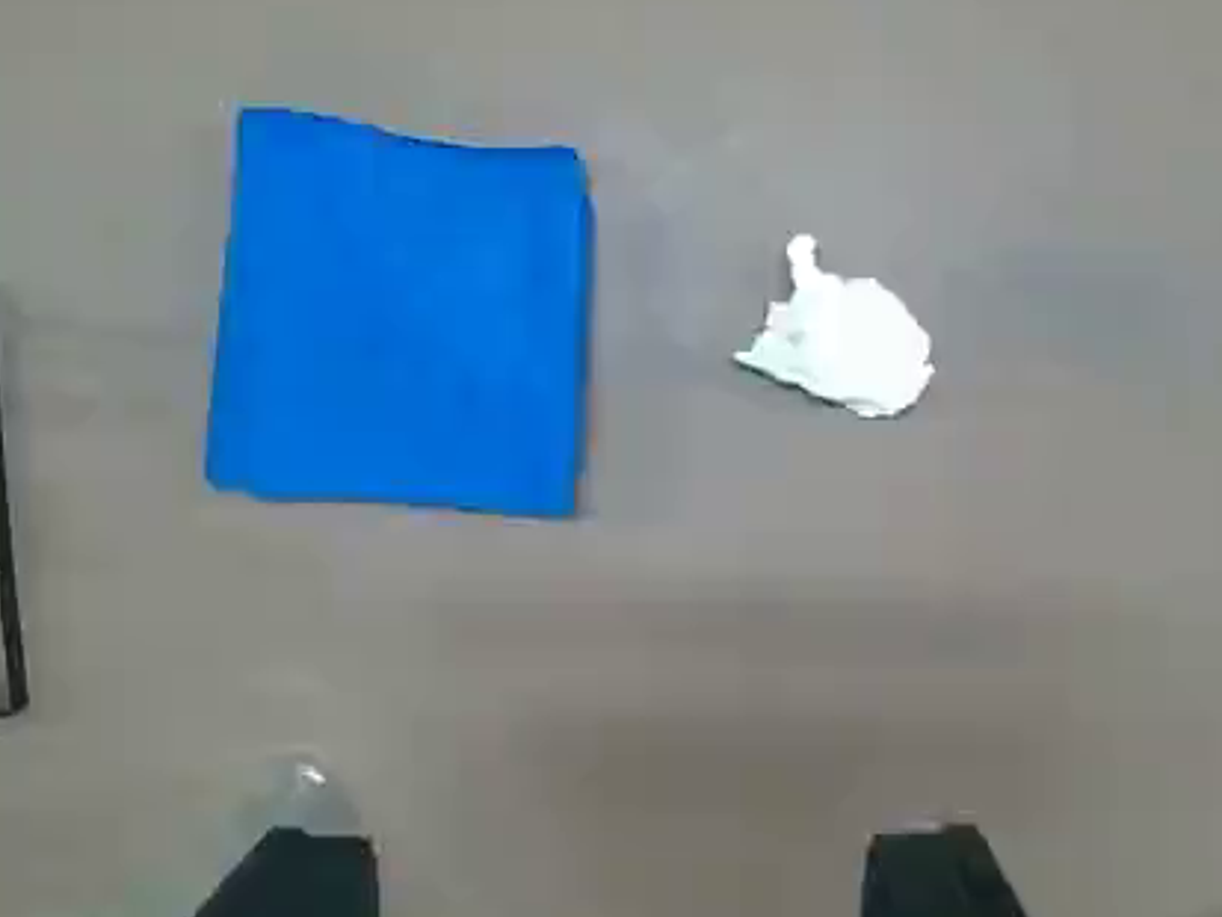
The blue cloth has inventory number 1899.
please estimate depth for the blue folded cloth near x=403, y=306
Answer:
Close to 0.56 meters.
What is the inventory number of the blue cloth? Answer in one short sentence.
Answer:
The blue cloth's inventory number is 1899.
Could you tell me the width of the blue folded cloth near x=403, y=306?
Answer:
0.18 meters
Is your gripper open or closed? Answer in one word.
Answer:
Open
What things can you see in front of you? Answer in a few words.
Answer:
Folded blue cloth, crumpled white tissue, thin black object
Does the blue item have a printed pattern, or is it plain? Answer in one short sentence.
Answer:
The blue item is plain, with no printed pattern.
